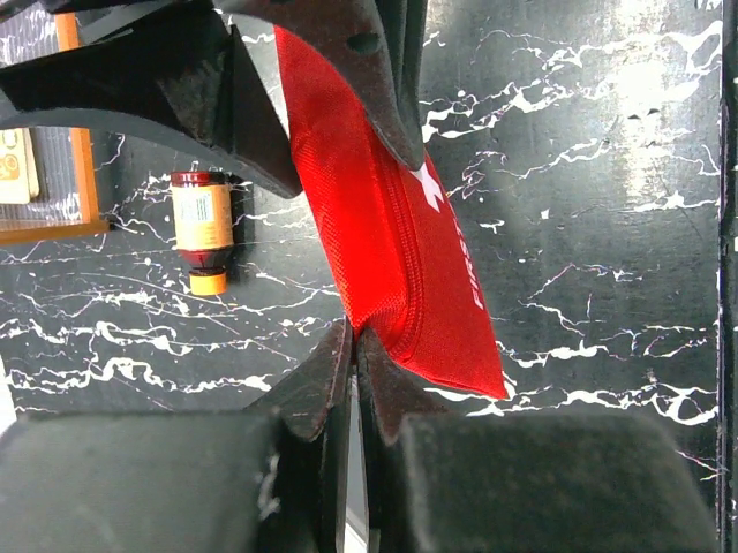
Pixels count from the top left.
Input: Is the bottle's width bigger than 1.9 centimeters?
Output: yep
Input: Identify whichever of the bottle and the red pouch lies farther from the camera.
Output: bottle
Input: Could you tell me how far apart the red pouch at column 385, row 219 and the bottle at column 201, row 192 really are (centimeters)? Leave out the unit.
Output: 22.5
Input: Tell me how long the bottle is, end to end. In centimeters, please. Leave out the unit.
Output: 9.8
